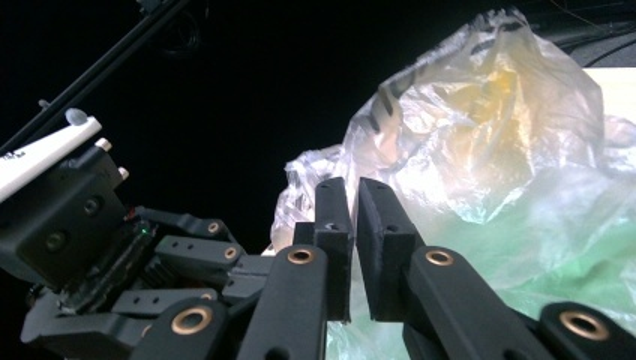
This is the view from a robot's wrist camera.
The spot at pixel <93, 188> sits 151 mm from the camera.
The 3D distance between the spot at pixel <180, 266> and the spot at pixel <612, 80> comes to 428 mm.
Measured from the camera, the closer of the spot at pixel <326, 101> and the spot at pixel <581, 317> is the spot at pixel <581, 317>.
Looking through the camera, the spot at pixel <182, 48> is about 873 mm away.
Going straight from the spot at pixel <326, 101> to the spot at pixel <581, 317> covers 1104 mm.
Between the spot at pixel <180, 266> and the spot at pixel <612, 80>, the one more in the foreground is the spot at pixel <180, 266>.
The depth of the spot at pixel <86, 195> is 148 mm.
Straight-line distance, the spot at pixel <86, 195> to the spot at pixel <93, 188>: 5 mm.
